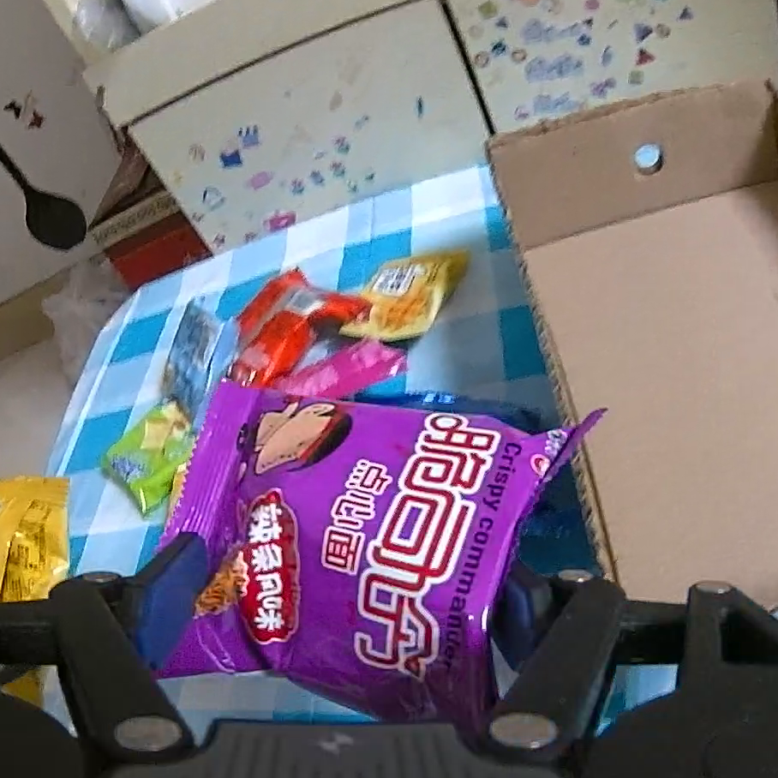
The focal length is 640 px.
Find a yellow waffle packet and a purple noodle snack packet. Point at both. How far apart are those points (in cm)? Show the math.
Yellow waffle packet: pixel (407, 292), depth ≈ 37.9 cm
Purple noodle snack packet: pixel (364, 529), depth ≈ 11.8 cm
Gap across the image ≈ 9.5 cm
Depth gap = 37.9 - 11.8 = 26.1 cm
Straight-line distance = √(gap across the image² + depth gap²) = √(9.5² + 26.1²) = 27.8 cm
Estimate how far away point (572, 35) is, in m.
0.38
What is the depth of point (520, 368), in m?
0.33
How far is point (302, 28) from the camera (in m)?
0.40
